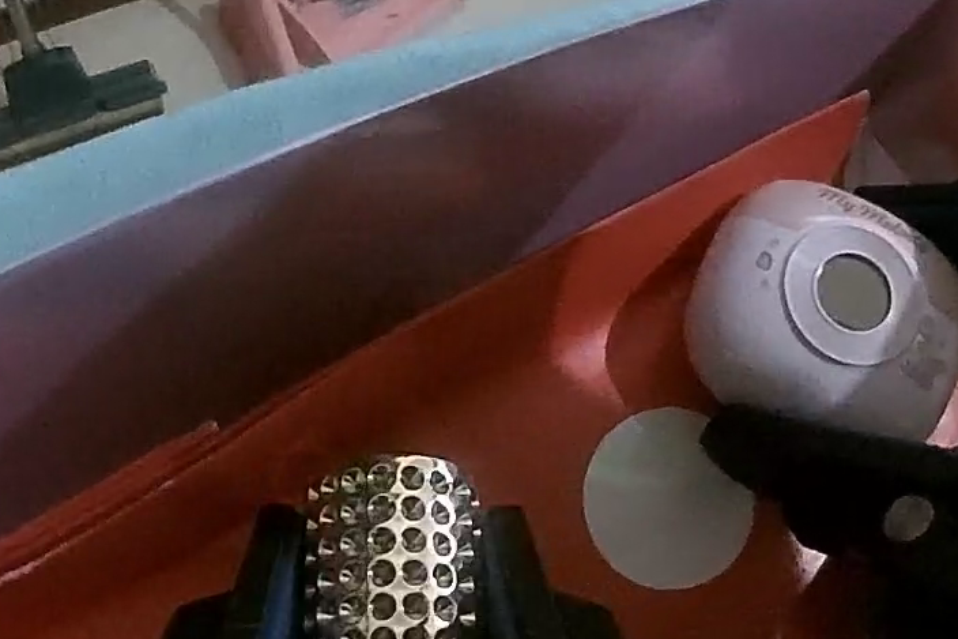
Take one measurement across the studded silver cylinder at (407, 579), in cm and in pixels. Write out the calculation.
Actual size ≈ 2.2 cm
Edge pixels: (308, 579), (475, 579)
Size in the image = 475 − 308 = 167 px
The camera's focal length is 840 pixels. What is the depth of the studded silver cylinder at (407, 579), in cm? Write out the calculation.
Depth = focal length × actual size / size in the image = 840 × 2.2 / 167 = 11.1 cm
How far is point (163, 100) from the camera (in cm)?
104.3
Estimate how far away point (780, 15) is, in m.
0.109
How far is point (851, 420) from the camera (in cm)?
11.9
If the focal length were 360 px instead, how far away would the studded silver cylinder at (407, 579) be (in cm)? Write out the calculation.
Depth = focal length × actual size / size in the image = 360 × 2.2 / 167 = 4.7 cm
